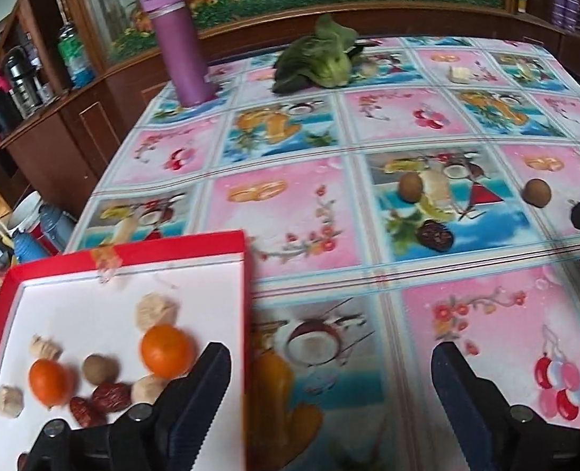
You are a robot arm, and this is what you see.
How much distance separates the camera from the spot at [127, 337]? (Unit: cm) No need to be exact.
20 centimetres
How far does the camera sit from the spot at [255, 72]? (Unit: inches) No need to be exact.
20 inches
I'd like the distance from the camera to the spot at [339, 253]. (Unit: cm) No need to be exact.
23 centimetres
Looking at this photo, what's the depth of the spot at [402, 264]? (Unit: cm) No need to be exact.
21 centimetres
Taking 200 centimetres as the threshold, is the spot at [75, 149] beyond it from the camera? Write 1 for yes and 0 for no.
0
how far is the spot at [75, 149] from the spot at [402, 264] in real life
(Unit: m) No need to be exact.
1.48 metres
